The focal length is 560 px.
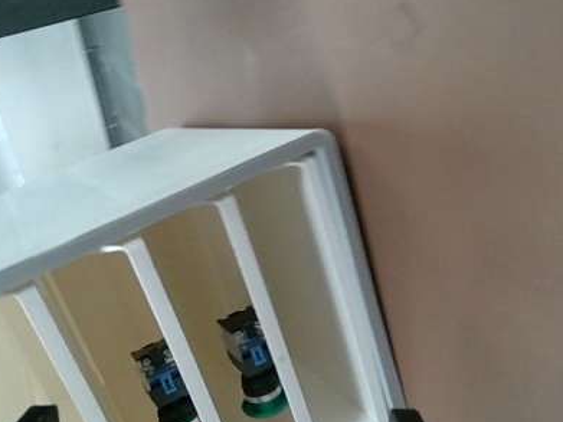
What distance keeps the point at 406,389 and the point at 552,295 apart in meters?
0.200

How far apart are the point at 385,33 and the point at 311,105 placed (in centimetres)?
10.5

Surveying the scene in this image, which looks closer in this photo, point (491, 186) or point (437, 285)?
point (491, 186)

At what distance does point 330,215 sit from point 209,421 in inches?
6.57

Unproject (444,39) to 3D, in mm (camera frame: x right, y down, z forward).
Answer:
(81, -86, 285)

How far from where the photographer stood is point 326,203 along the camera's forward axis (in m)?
0.404

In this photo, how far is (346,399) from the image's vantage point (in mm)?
521

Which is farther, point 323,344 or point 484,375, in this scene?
point 323,344

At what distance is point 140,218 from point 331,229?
0.145m

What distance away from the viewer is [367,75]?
347 millimetres

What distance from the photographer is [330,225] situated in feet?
1.344

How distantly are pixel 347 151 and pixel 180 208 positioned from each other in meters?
0.128

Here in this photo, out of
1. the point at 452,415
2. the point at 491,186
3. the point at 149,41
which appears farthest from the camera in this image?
the point at 149,41

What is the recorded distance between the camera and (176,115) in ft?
2.291

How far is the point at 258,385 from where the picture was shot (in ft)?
1.362

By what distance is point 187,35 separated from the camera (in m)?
0.565

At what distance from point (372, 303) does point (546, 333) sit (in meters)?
0.151

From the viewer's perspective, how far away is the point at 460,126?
296 millimetres

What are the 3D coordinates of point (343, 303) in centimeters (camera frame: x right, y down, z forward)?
(4.7, 7.1, 43.0)

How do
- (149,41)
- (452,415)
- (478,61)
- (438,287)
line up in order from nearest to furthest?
(478,61), (438,287), (452,415), (149,41)

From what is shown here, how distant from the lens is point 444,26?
0.282 metres

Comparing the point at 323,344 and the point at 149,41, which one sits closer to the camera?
the point at 323,344

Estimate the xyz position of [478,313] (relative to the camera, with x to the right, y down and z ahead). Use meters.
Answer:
(0.119, 0.062, 0.340)
